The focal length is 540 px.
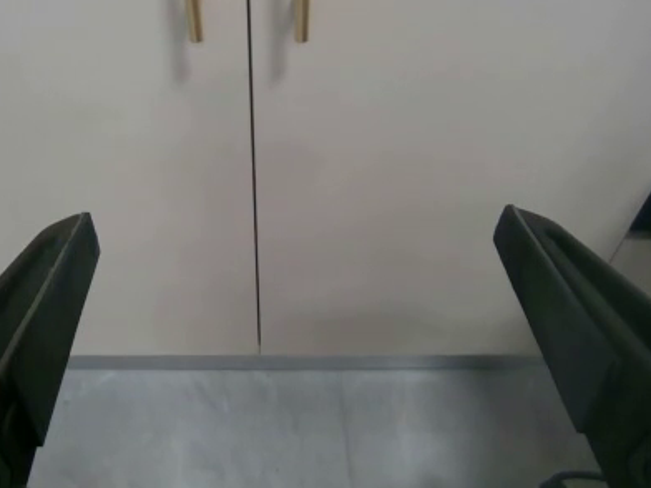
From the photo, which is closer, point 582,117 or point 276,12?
point 276,12

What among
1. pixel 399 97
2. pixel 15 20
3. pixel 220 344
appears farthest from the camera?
pixel 220 344

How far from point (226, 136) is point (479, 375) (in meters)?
0.54

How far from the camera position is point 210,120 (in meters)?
0.45

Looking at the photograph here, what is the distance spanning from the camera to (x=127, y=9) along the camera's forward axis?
1.237 feet

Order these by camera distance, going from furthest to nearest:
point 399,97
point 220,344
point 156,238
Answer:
1. point 220,344
2. point 156,238
3. point 399,97

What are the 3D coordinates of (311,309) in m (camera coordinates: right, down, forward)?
(-0.018, 0.076, 0.627)

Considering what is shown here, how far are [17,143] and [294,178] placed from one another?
24.7cm

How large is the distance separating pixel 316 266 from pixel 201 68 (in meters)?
0.24

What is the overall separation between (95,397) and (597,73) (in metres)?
0.69

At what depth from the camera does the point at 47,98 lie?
0.42m

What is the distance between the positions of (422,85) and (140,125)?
235 millimetres

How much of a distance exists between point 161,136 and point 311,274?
0.22 metres

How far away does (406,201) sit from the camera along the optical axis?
53.1cm

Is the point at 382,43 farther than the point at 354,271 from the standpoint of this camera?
No

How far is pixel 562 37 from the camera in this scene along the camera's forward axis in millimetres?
437

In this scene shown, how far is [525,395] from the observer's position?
2.591 ft

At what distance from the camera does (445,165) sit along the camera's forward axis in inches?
19.96

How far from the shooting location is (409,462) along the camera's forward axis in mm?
711

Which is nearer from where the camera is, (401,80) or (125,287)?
(401,80)

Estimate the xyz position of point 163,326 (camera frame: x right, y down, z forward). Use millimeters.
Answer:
(-193, 98, 622)

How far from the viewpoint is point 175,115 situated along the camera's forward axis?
1.441 feet

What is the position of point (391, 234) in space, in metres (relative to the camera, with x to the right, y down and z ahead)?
(0.065, -0.009, 0.560)
